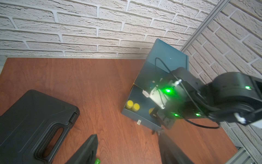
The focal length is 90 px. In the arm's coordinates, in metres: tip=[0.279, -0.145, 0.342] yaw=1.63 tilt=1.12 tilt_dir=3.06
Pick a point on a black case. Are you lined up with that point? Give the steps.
Black case: at (35, 120)
Spot straight below the gripper: (104, 150)
Offset right in the image ≈ -0.231 m
Offset up in the image ≈ 0.068 m
Image right, in the arm's axes = (cos(yaw), sin(yaw)) = (cos(1.63), sin(1.63)) = (-0.059, 0.998)
Image up, in the arm's axes = (-sin(yaw), cos(yaw)) = (-0.998, -0.059)
Move = offset right × image right + offset up × image up = -0.231 × (-0.059, 0.998) + 0.068 × (-0.998, -0.059) = (-0.054, -0.235) m
Goal = tip + move = (0.279, -0.145) + (-0.054, -0.235) = (0.225, -0.380) m
Distance to move = √((-0.054)² + (-0.235)²) = 0.241 m
Lined up (within 0.02 m)? 0.241 ≥ 0.02, so no
